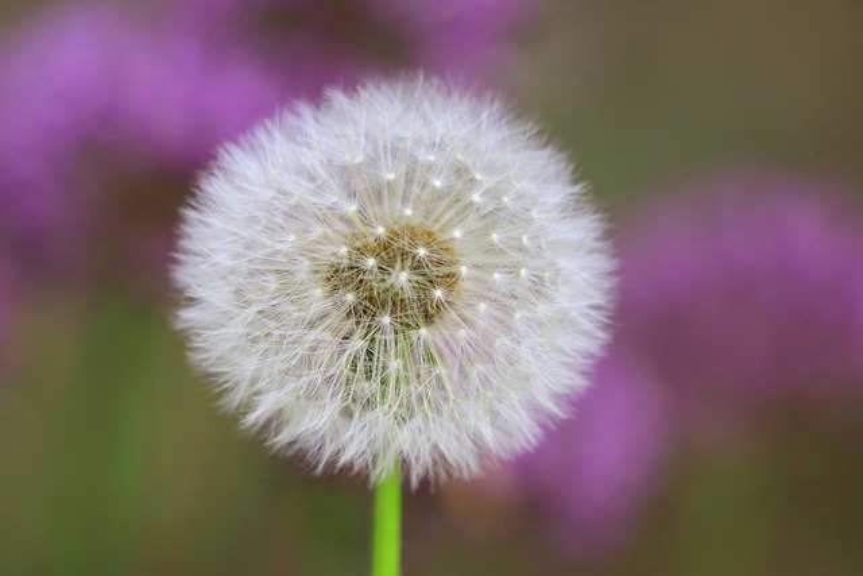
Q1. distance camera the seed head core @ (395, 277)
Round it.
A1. The camera is 15cm from the seed head core @ (395, 277).

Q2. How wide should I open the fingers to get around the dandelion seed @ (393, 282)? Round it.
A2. Looks like 4cm.

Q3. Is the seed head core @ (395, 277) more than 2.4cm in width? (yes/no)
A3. No.

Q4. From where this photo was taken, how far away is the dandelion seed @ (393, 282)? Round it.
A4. Looks like 15cm.

